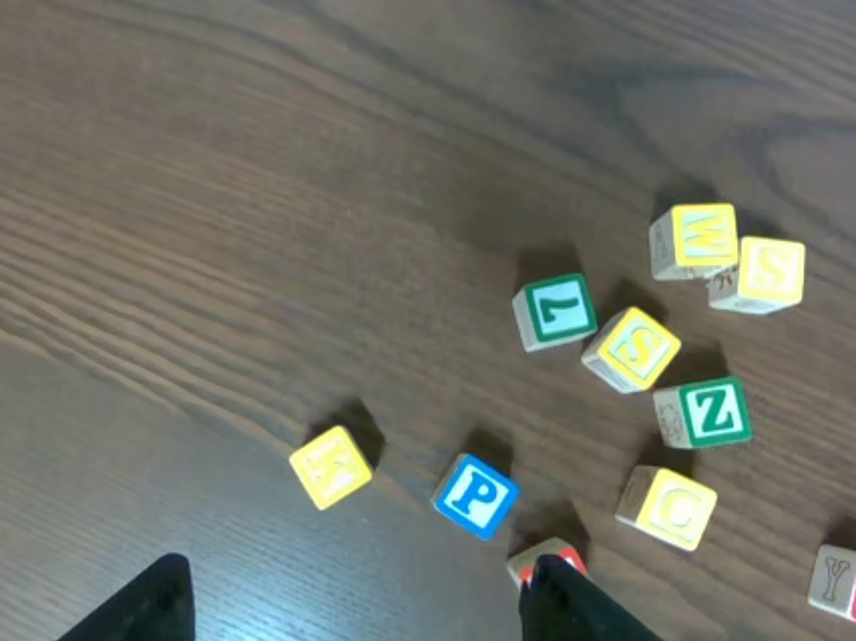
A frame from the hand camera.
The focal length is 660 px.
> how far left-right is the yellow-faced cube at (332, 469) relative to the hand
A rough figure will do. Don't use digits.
Left: nine millimetres.
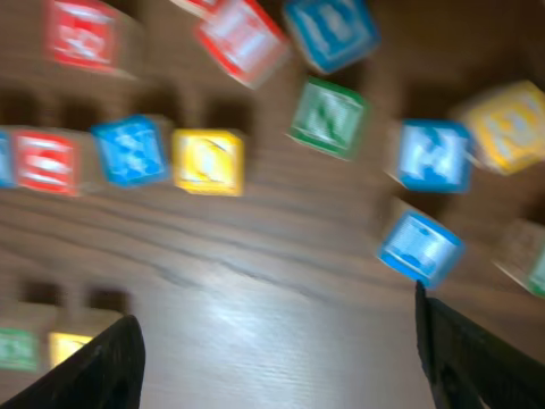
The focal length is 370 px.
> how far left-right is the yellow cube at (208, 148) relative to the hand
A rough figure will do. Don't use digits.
Left: thirty-one millimetres.
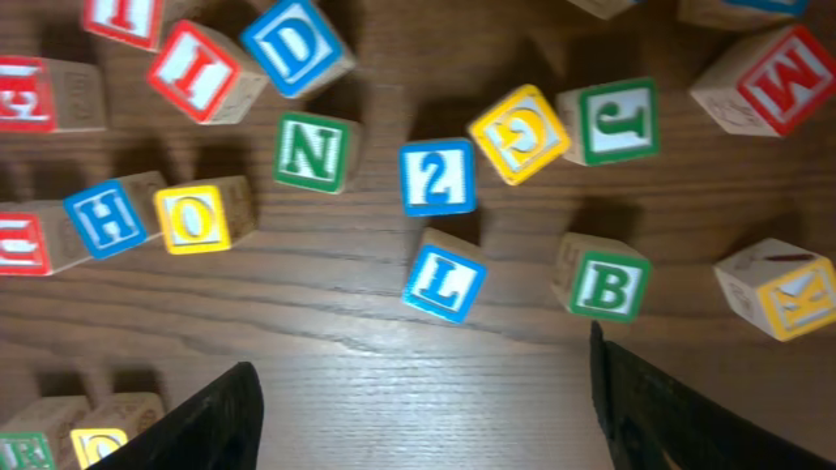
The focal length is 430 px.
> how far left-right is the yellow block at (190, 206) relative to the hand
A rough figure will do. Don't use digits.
Left: ninety-nine millimetres.
